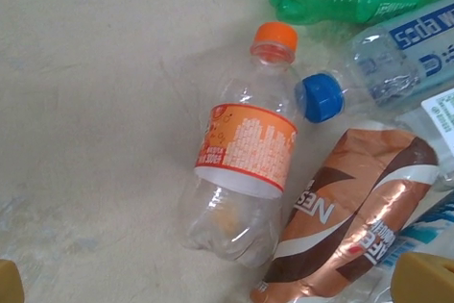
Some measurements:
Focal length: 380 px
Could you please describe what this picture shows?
Several plastic bottles, including one with an orange cap and label and one with a brown Nescafé wrapper, lie on a pale surface, with yellowish gripper tips at the lower corners.
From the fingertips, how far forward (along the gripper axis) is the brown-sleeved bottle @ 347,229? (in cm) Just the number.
9.5
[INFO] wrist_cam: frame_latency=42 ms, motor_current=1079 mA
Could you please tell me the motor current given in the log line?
1079 mA
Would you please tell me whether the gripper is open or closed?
The gripper is open.
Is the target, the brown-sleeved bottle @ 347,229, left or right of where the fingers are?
right
